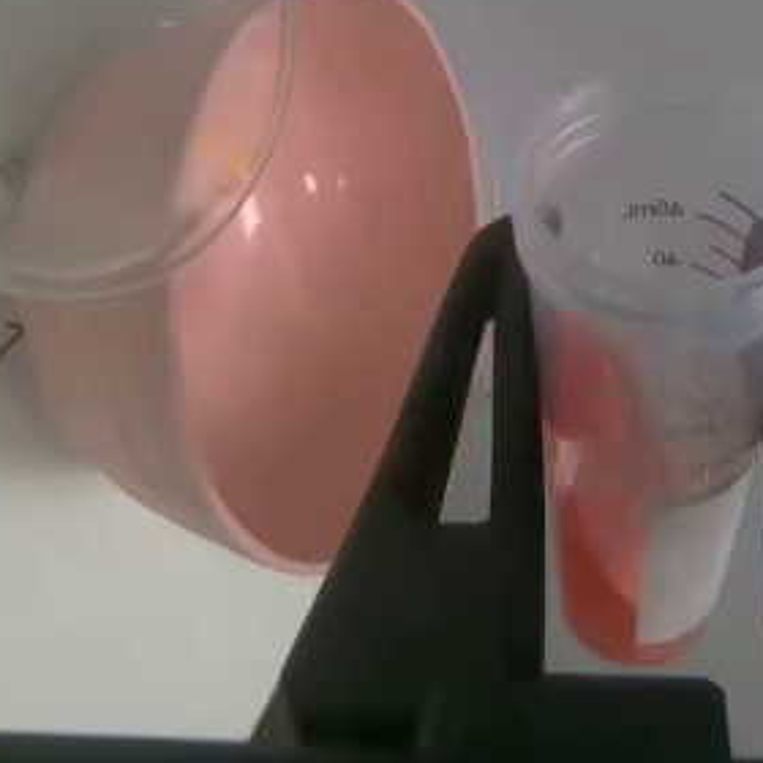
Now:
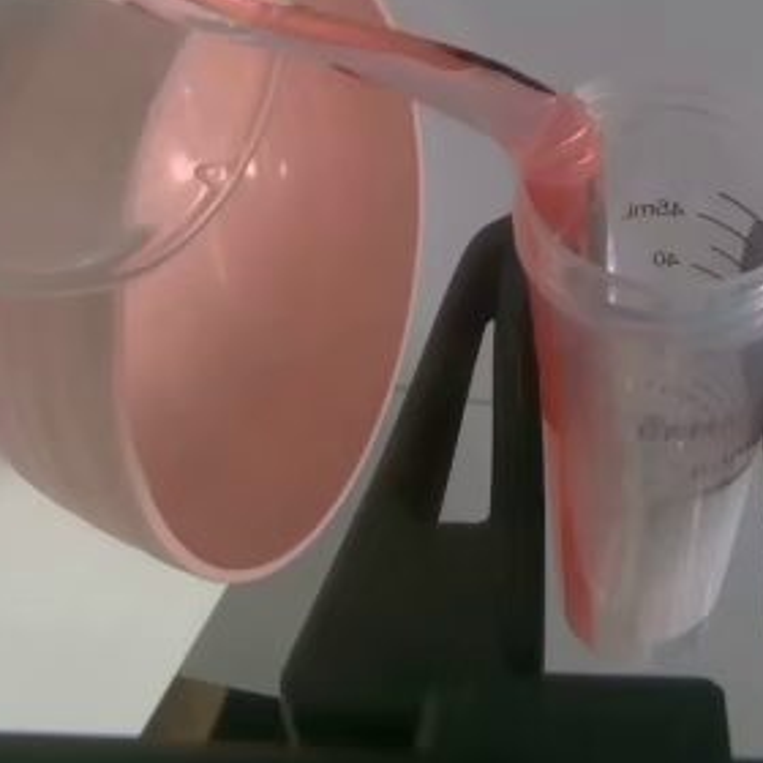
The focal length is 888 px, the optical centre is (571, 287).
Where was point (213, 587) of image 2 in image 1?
[304, 581]
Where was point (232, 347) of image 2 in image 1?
[306, 355]
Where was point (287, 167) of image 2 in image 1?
[345, 181]
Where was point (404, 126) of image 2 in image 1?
[451, 131]
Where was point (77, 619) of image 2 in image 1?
[182, 618]
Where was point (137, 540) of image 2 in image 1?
[214, 536]
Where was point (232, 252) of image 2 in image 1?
[300, 265]
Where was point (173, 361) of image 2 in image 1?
[251, 371]
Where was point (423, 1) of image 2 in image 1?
[467, 10]
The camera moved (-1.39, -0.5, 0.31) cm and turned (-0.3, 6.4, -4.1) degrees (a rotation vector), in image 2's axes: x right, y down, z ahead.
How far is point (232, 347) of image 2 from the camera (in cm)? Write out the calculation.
Match in image 1: (306, 355)
Lens distortion: small
With the camera's turn undone = (306, 355) rotated by (0.3, -6.4, 4.1) degrees = (190, 329)
Disparity in x = 190 − 232 = -42 px
Pixels from centre = 190 − 571 = -381 px
Depth = (focal length × move right − pixels from centre × move ahead) ÷ disparity = (888 × (-1.39) − (-381) × 0.31) ÷ (-42) = (-1234.32 − (-118.11)) ÷ (-42) = -1116.21 ÷ (-42) = 26.6 cm
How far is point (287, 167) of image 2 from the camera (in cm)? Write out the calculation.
Match in image 1: (345, 181)
Lens distortion: small
With the camera's turn undone = (345, 181) rotated by (0.3, -6.4, 4.1) degrees = (244, 152)
Disparity in x = 244 − 287 = -43 px
Pixels from centre = 244 − 571 = -327 px
Depth = (focal length × move right − pixels from centre × move ahead) ÷ disparity = (888 × (-1.39) − (-327) × 0.31) ÷ (-43) = (-1234.32 − (-101.37)) ÷ (-43) = -1132.95 ÷ (-43) = 26.3 cm
